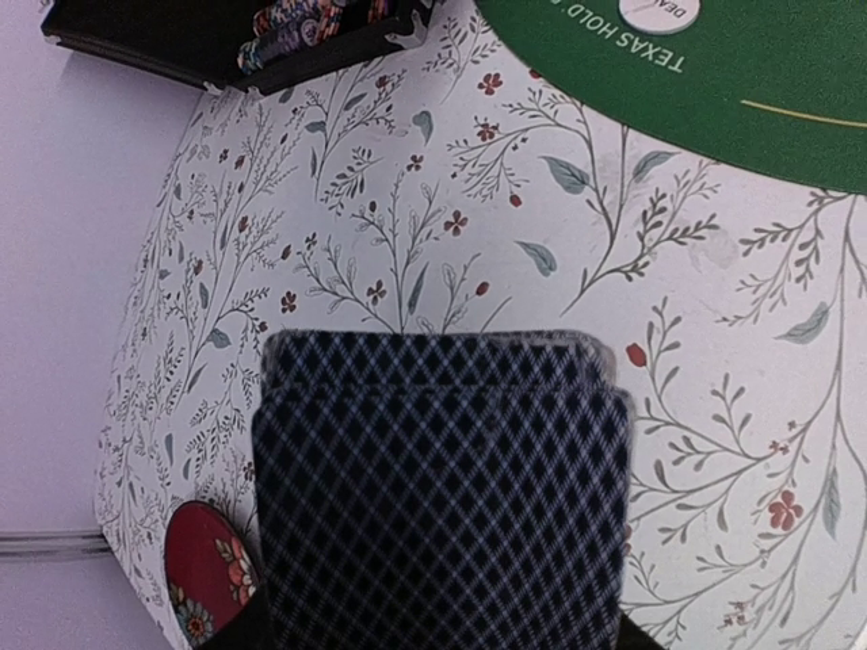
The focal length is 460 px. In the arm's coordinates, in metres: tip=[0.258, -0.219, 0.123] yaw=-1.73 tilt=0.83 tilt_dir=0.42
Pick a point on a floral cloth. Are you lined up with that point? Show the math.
Floral cloth: at (718, 276)
Going straight down, the gripper lands at: (568, 483)
Gap right in the picture ≈ 0.073 m
Gap up in the picture ≈ 0.085 m
Picture right, in the arm's axes = (cos(yaw), sin(yaw)) = (cos(-1.73), sin(-1.73)) = (-0.159, -0.987)
Picture up, in the arm's axes = (-sin(yaw), cos(yaw)) = (0.987, -0.159)
Move = gap right × picture right + gap up × picture up = 0.073 × (-0.159, -0.987) + 0.085 × (0.987, -0.159) = (0.072, -0.086) m
Goal = tip + move = (0.258, -0.219) + (0.072, -0.086) = (0.330, -0.305) m
Distance to move = √(0.072² + (-0.086)²) = 0.112 m
Lined up (within 0.02 m)? 0.112 ≥ 0.02, so no
